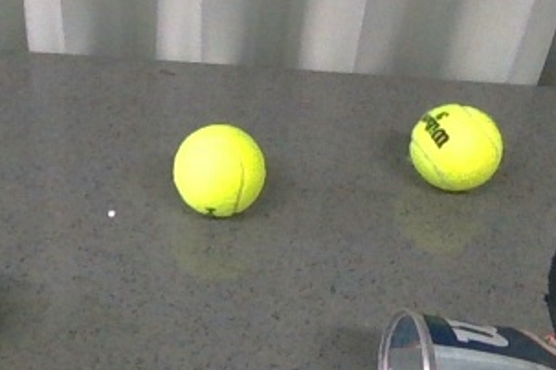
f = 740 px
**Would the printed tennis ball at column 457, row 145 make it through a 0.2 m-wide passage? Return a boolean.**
true

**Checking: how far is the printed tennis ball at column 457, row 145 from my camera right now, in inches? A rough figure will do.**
I'd estimate 22 in.

